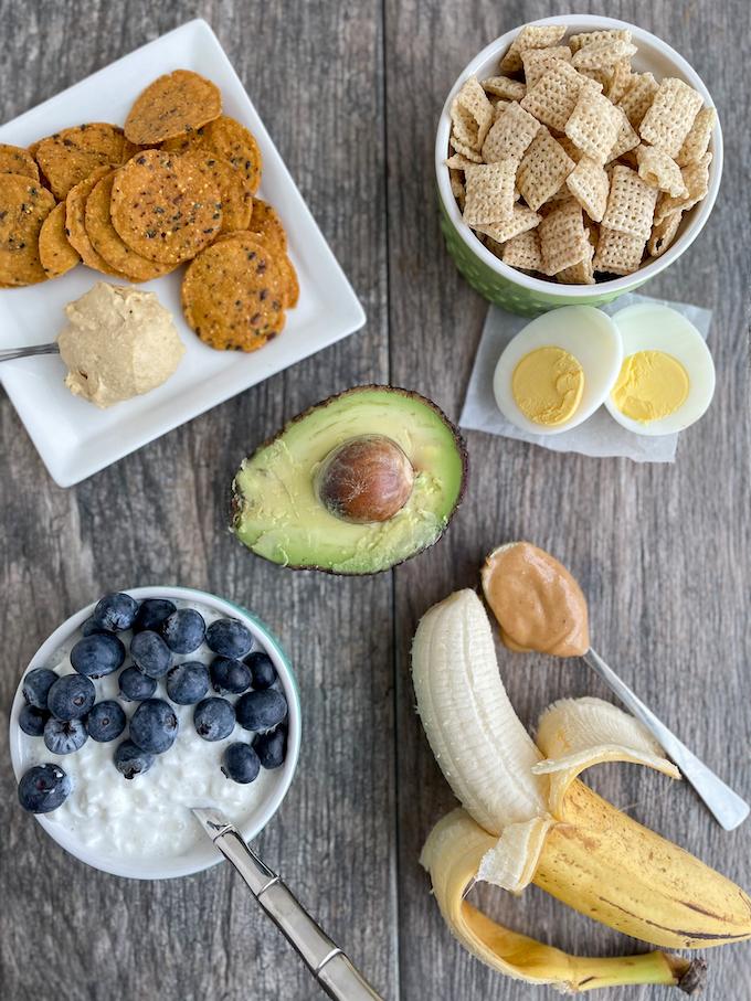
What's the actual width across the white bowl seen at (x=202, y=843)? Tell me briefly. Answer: It measures about 114 mm.
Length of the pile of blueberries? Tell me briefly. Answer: 98 mm.
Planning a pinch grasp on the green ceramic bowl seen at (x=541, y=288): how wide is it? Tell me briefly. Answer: Probably around 122 mm.
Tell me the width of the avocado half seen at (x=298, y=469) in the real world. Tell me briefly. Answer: Roughly 71 mm.
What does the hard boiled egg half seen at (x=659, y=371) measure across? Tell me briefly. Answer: 40 mm, roughly.
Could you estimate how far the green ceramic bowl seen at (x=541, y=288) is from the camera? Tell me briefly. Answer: 516 mm, roughly.
